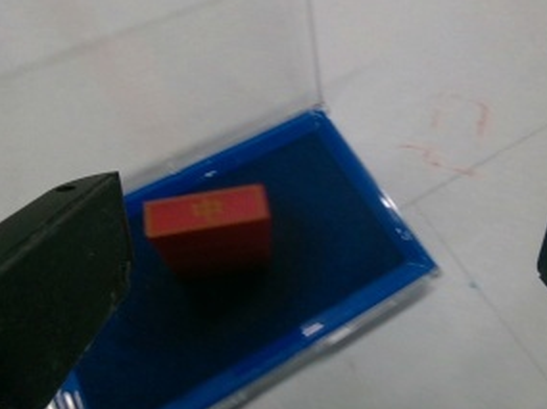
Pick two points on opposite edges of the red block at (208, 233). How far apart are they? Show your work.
True size ~ 3.3 cm
Edges: (152, 242), (270, 224)
Size in the image = sqrt((270 - 152)**2 + (242 - 224)**2) = 119 px
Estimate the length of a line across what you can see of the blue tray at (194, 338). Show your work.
True size ~ 8.3 cm
Edges: (144, 189), (265, 376)
Size in the image = sqrt((265 - 144)**2 + (376 - 189)**2) = 223 px
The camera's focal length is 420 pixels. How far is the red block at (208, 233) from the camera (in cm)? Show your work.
Depth = focal length * true size / size in the image = 420 * 3.3 / 119 = 11.6 cm
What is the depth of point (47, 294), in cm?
6.3
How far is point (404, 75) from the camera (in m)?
0.210
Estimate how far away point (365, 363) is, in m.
0.154
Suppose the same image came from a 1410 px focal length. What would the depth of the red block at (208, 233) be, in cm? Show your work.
Depth = focal length * true size / size in the image = 1410 * 3.3 / 119 = 39.1 cm
